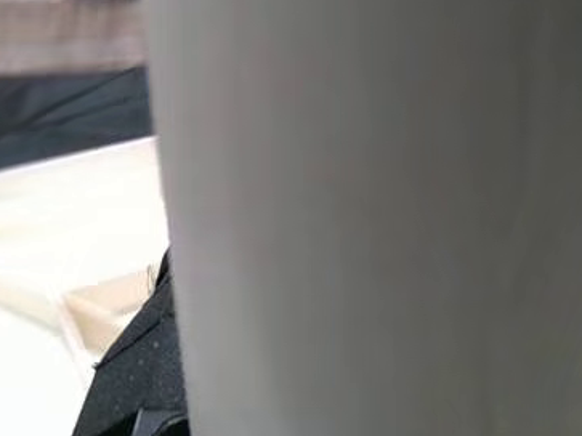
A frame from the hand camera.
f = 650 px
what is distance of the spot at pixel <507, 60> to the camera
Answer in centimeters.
approx. 4.3 centimeters

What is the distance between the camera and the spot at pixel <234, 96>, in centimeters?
approx. 5.0 centimeters

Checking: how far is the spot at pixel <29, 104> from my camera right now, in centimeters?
approx. 67.9 centimeters

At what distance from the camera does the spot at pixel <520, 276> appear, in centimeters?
approx. 5.0 centimeters

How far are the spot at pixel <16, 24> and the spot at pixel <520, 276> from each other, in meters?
approx. 1.072 meters

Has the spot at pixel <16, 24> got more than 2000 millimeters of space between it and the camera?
no

